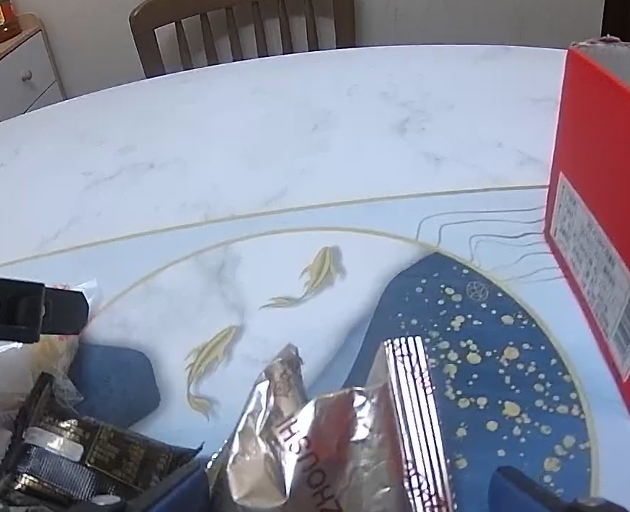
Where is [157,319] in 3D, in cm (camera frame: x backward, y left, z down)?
(-26.1, 7.9, 3.0)

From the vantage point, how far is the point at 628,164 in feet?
0.574

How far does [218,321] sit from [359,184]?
13.1cm

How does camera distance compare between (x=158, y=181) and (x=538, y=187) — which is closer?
(x=538, y=187)

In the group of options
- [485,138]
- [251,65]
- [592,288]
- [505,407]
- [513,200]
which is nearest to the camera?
[505,407]

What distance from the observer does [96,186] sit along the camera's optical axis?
38.3cm

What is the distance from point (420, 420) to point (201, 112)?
37.5 centimetres

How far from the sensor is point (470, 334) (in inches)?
8.95

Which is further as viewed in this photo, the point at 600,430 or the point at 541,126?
the point at 541,126

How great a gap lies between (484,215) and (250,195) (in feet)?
0.471

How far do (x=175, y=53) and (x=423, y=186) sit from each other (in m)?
0.913

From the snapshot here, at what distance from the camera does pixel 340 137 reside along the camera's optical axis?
1.268 ft

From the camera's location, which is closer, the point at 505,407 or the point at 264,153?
the point at 505,407

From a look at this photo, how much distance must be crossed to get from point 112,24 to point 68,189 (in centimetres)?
88.3

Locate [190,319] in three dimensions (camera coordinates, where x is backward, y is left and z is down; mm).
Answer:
(-257, 61, 30)

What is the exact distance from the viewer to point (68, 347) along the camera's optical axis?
0.229 m

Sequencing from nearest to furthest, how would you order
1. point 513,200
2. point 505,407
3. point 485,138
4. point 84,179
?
point 505,407 < point 513,200 < point 485,138 < point 84,179

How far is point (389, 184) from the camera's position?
0.328 meters

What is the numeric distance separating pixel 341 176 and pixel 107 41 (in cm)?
101.5

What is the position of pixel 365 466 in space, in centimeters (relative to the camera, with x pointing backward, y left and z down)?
(-13.8, -1.3, 5.7)

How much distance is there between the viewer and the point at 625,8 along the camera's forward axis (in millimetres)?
2460

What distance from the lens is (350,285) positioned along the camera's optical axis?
261 mm

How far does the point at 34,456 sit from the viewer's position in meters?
0.154
